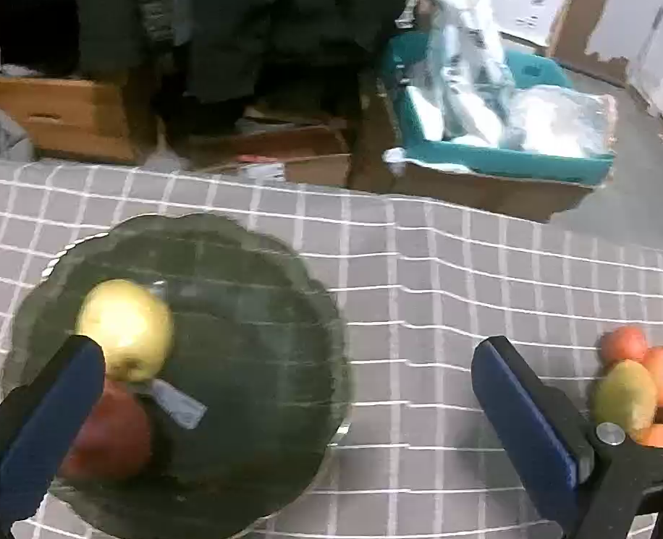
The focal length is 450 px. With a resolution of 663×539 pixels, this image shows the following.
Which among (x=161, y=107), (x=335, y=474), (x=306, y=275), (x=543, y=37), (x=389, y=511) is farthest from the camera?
(x=161, y=107)

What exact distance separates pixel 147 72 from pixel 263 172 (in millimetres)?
314

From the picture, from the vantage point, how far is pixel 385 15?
0.539 m

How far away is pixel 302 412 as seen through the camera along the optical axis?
31.2cm

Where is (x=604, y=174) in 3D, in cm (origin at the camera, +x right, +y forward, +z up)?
(44.0, 60.1, 13.3)

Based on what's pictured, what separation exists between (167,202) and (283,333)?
15.6 centimetres

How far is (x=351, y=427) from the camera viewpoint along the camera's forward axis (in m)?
0.299

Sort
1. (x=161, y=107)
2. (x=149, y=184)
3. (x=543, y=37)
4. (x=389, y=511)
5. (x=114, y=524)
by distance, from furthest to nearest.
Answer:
(x=161, y=107), (x=543, y=37), (x=149, y=184), (x=389, y=511), (x=114, y=524)

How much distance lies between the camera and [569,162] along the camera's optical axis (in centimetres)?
56.7

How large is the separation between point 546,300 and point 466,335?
0.366 ft

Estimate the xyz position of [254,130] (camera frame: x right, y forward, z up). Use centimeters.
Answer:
(-14.2, 79.1, 25.8)

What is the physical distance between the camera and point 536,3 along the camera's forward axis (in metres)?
0.644

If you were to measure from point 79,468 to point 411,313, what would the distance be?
0.860 ft

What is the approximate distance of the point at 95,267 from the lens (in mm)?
313

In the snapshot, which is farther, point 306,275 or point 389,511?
point 306,275

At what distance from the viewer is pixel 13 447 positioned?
6.0 centimetres

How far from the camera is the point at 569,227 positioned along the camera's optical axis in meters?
1.015

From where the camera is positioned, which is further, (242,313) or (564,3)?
(564,3)

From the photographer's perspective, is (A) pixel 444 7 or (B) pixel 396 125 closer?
(A) pixel 444 7

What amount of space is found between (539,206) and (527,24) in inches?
14.00

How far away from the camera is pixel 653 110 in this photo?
1.478 metres

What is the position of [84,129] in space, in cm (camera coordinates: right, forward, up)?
(-48.5, 74.5, 26.6)

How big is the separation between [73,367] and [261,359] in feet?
0.819
